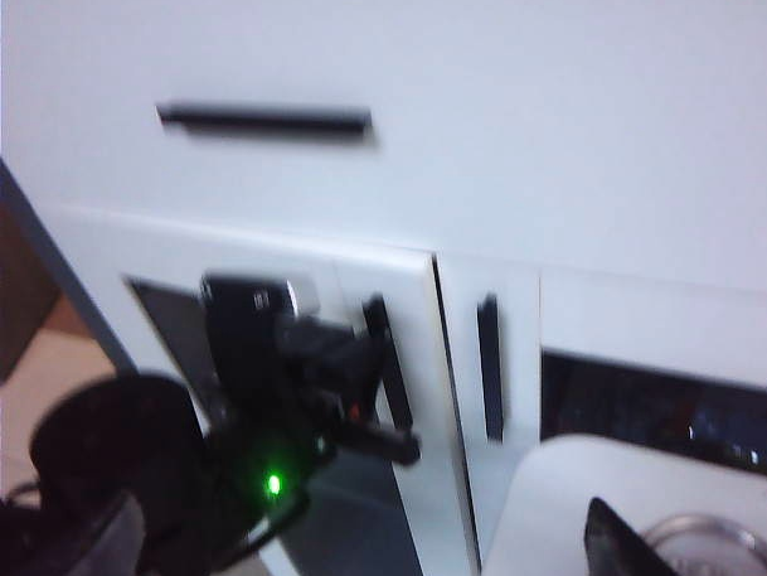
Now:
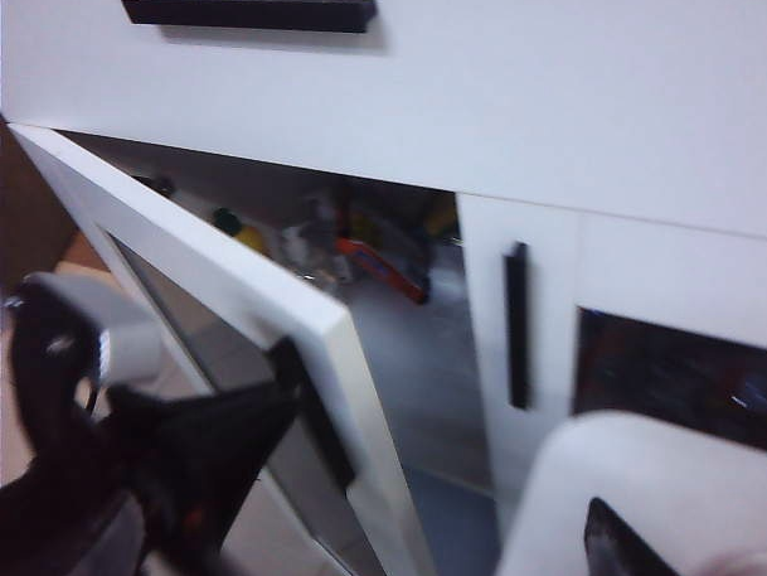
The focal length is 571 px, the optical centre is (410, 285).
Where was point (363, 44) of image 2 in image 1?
[359, 144]
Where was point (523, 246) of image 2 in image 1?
[494, 296]
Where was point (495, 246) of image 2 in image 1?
[471, 297]
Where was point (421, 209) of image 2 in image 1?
hidden
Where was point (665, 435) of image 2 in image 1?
[619, 454]
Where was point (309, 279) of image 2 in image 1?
hidden
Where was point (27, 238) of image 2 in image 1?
[7, 310]
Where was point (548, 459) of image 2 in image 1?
[523, 479]
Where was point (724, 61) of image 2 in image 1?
[632, 156]
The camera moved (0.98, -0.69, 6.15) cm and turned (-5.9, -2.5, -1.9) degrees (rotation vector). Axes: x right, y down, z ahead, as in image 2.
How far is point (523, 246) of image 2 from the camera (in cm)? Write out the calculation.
Same point in image 1: (494, 296)
Lens distortion: small
With the camera's turn undone = (494, 296) rotated by (5.9, 2.5, 1.9) degrees = (521, 240)
Disparity in y = 240 − 246 = -6 px, too small to triangulate
Depth by eye ≈ 31.7 cm
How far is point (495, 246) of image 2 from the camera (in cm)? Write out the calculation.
Same point in image 1: (471, 297)
Lens distortion: small
With the camera's turn undone = (471, 297) rotated by (5.9, 2.5, 1.9) degrees = (497, 240)
Disparity in y = 240 − 246 = -6 px, too small to triangulate
Depth by eye ≈ 32.9 cm
